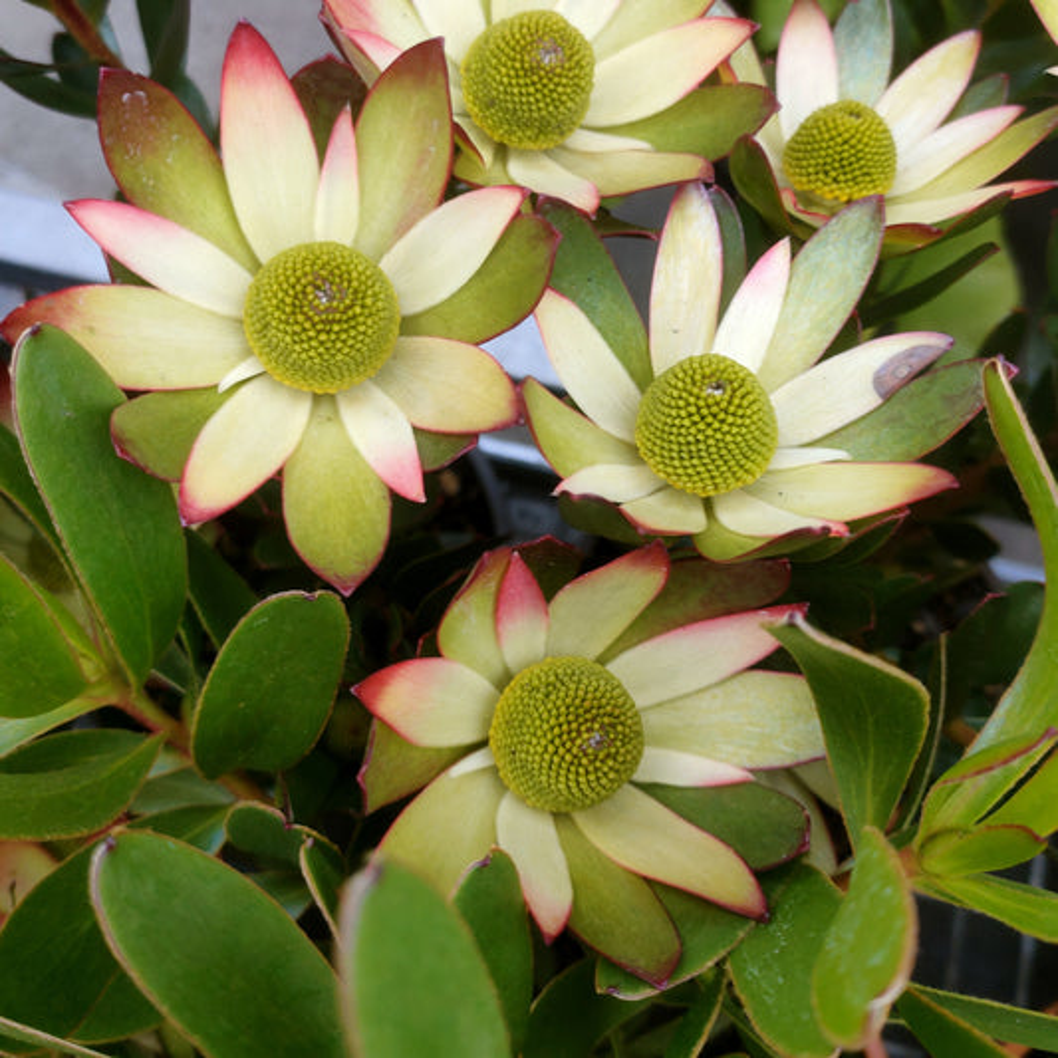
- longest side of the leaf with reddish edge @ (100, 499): 4 cm
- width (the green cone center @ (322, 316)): 2 cm
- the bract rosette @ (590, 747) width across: 6 cm
